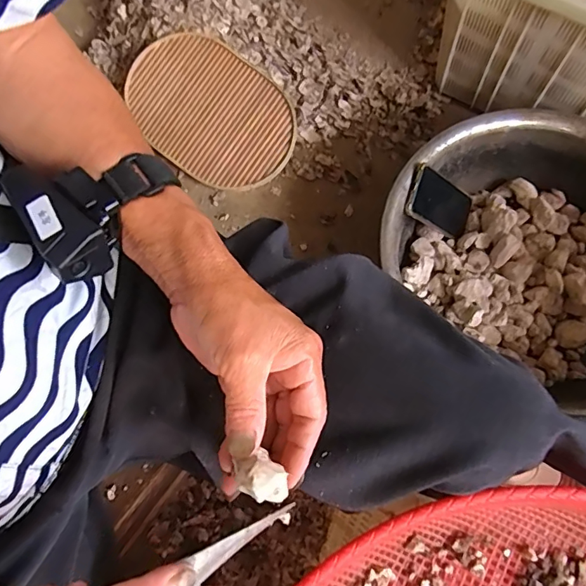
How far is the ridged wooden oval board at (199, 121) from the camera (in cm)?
82.9
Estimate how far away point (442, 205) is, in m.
0.715
